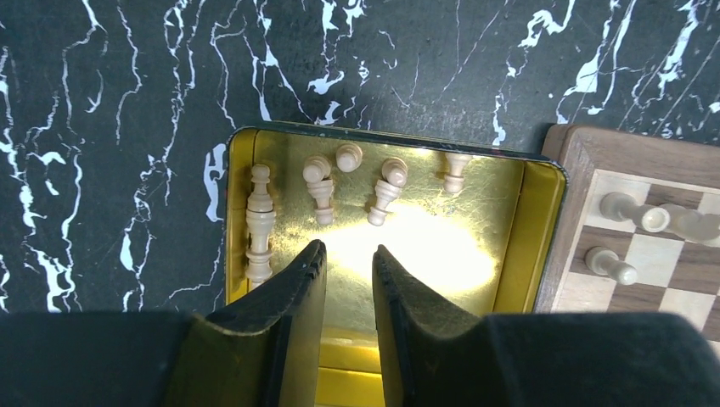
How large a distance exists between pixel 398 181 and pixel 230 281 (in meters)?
0.114

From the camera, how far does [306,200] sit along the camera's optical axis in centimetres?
23.6

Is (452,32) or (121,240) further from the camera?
(121,240)

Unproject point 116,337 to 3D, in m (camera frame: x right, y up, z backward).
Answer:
(-0.021, -0.011, -0.032)

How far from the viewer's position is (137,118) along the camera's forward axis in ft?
0.757

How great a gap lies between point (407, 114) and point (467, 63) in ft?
0.149

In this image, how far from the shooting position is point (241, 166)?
0.667ft

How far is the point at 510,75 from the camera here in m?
0.218

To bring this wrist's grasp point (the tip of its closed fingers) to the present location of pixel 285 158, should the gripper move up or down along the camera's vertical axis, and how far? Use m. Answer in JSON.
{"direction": "up", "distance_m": 0.048}

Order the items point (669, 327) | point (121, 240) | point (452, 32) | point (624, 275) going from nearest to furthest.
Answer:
point (669, 327), point (624, 275), point (452, 32), point (121, 240)

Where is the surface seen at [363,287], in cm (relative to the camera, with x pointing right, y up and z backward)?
(0.7, -5.4, -24.9)

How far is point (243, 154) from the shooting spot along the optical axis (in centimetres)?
20.2

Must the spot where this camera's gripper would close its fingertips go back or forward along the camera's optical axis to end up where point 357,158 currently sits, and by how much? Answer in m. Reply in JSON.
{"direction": "forward", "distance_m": 0.059}

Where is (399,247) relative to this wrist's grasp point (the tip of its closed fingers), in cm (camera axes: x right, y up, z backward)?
(3.3, -0.9, -9.2)

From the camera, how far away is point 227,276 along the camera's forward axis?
21.2 cm

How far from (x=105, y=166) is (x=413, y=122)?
0.661 feet

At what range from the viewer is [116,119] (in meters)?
0.231

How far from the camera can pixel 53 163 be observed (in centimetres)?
23.9

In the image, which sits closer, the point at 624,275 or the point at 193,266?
the point at 624,275

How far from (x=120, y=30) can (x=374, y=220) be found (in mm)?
191

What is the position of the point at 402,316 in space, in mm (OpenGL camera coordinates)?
(10, -23, -76)

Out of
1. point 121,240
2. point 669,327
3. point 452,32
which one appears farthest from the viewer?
point 121,240

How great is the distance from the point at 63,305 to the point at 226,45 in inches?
8.72

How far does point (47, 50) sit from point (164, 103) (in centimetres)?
7.7

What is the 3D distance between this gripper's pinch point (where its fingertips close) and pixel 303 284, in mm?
54

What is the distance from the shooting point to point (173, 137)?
233 mm
